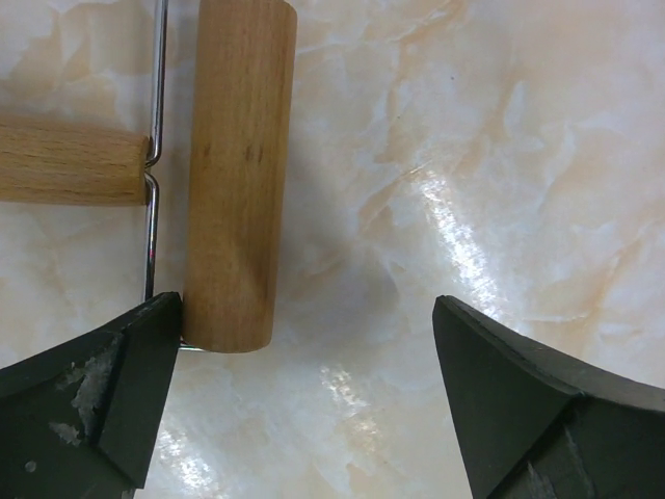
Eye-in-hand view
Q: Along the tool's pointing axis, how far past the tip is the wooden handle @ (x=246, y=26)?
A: 5.0 cm.
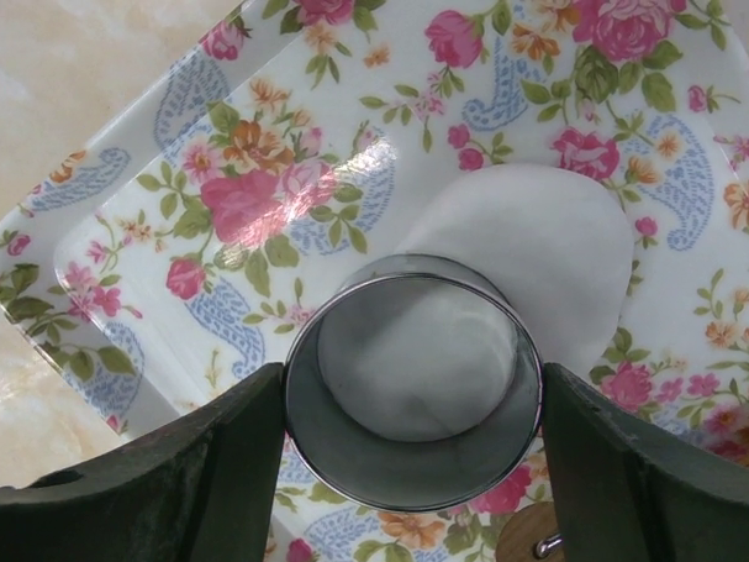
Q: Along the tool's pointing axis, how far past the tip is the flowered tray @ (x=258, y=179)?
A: 5.1 cm.
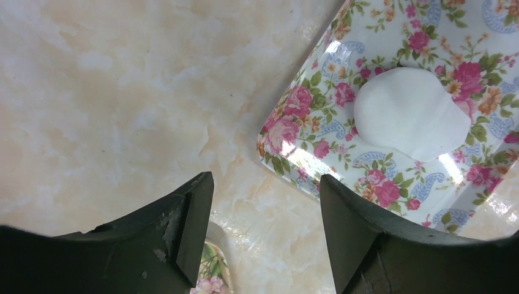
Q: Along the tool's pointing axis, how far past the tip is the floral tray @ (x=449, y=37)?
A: 13.4 cm.
